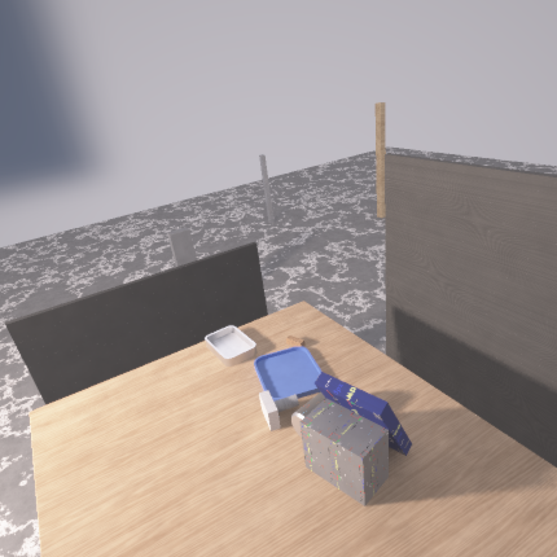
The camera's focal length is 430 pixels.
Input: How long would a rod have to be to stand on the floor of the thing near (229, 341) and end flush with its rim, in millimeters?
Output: 20
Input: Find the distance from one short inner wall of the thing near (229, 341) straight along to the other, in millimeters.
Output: 136
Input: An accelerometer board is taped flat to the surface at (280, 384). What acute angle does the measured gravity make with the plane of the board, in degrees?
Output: 90
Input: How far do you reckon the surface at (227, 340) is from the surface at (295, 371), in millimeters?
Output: 255
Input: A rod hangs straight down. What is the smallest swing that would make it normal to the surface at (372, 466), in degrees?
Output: 90
